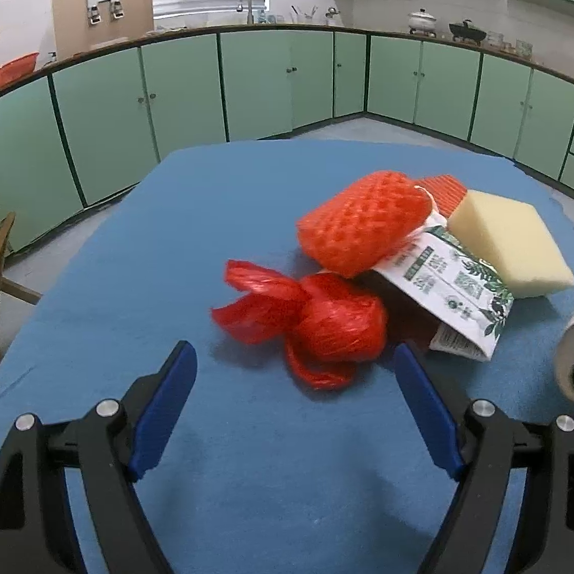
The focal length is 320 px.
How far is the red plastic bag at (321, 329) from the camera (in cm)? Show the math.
Actual span ≈ 9.1 cm
Edge pixels: (225, 279), (375, 358)
Span in the image = √((375 - 225)² + (358 - 279)²) = 170 px
Distance from the camera = focal length · actual span / span in the image = 320 · 9.1 / 170 = 17.1 cm
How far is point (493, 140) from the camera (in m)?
1.775
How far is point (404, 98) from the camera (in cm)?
211.5
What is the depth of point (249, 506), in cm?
11.5
